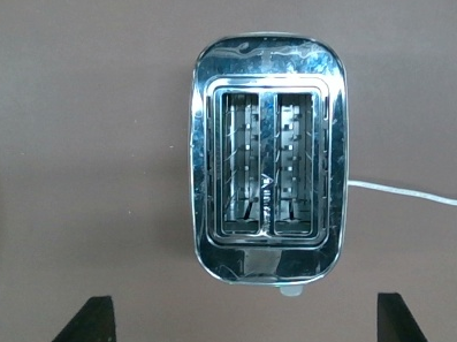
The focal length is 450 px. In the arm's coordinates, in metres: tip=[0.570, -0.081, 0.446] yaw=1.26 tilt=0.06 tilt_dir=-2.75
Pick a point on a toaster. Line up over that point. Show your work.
Toaster: pixel (267, 156)
Where the gripper would land: (273, 181)
Error right in the picture ≈ -0.005 m
Error up in the picture ≈ 0.026 m
Picture right, in the arm's axes = (cos(yaw), sin(yaw)) = (cos(1.26), sin(1.26)) = (0.306, 0.952)
Picture up, in the arm's axes = (-sin(yaw), cos(yaw)) = (-0.952, 0.306)
Move = error right · picture right + error up · picture up = -0.005 · (0.306, 0.952) + 0.026 · (-0.952, 0.306) = (-0.026, 0.003) m
Target = tip + move = (0.570, -0.081) + (-0.026, 0.003) = (0.544, -0.078) m
Length of the move = √((-0.026)² + 0.003²) = 0.026 m
Already lined up (within 0.02 m)? 0.026 ≥ 0.02, so no
